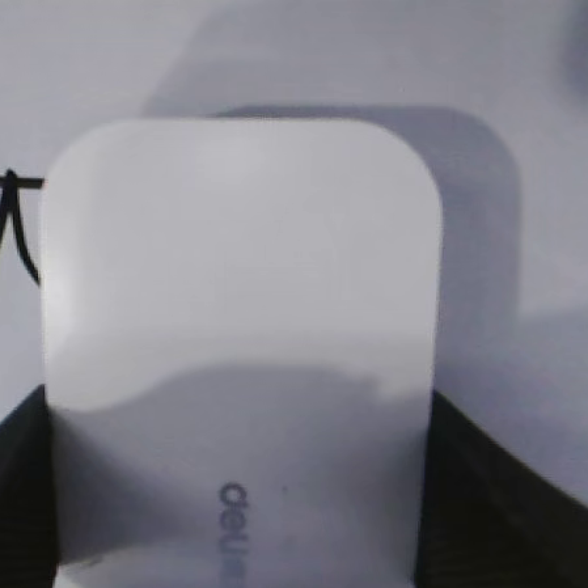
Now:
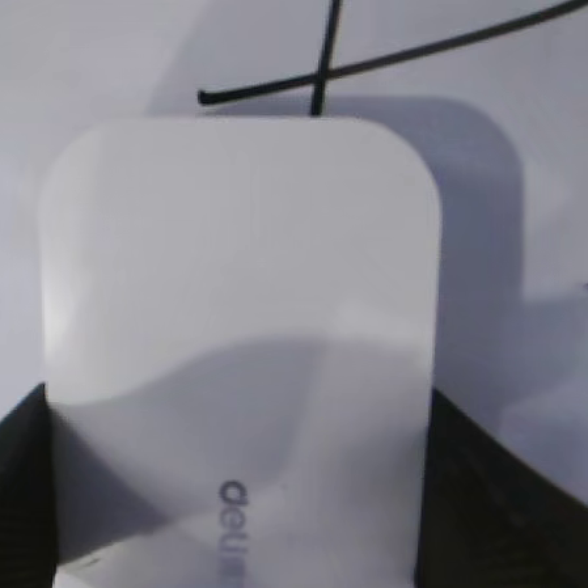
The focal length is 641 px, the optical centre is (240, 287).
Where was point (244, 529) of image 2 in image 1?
moved
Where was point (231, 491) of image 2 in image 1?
moved
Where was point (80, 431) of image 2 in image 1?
moved
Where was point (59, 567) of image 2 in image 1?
moved
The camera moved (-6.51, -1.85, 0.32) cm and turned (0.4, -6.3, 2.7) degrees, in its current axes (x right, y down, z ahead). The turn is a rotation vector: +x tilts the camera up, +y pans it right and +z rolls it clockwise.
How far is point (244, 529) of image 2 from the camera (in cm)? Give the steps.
Same point in image 1: it moved, so can't triangulate
Depth by eye ≈ 10.4 cm
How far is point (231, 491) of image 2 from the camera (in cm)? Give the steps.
Same point in image 1: it moved, so can't triangulate
Depth by eye ≈ 10.4 cm
